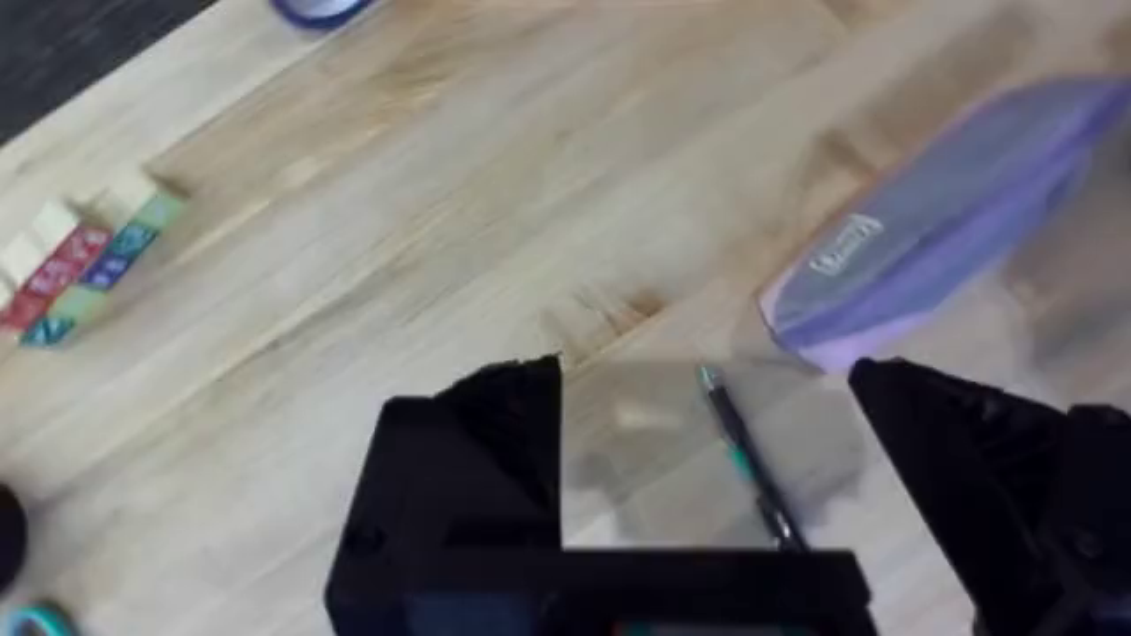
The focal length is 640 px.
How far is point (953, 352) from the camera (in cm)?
40.3
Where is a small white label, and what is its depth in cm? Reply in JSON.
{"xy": [861, 228], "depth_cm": 36.6}
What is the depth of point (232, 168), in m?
0.494
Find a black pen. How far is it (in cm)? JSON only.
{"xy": [783, 527], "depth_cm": 39.1}
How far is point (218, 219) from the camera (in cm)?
48.9
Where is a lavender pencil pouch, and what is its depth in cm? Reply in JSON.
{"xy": [983, 186], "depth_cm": 32.9}
